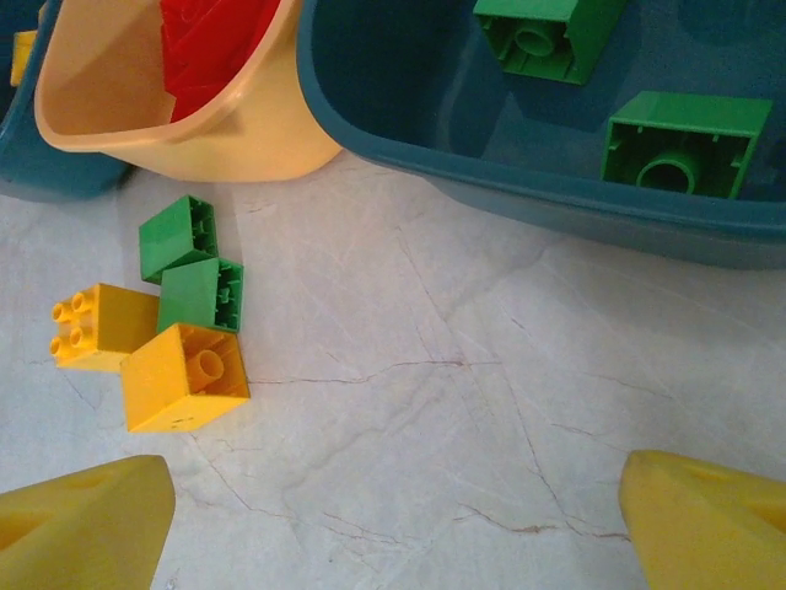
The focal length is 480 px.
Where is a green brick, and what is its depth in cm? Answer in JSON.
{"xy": [176, 239], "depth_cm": 22.8}
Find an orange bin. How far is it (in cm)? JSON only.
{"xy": [102, 98], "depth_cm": 23.9}
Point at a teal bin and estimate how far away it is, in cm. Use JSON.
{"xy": [37, 172], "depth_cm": 24.9}
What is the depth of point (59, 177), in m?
0.26
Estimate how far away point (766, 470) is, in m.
0.12
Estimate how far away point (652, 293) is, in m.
0.14
